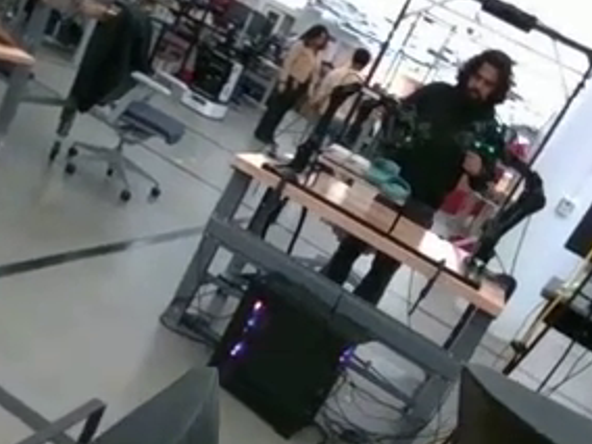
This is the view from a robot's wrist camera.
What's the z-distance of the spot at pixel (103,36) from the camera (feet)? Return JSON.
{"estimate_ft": 13.2}

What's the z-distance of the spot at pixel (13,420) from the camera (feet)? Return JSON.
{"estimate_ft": 6.4}

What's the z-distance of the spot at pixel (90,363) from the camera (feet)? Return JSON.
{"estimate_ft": 8.0}

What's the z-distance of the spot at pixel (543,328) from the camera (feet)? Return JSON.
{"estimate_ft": 8.6}

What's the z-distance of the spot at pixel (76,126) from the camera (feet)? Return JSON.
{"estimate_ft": 15.5}

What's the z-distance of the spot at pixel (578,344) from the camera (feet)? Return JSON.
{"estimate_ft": 8.6}

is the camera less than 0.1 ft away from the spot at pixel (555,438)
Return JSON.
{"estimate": false}

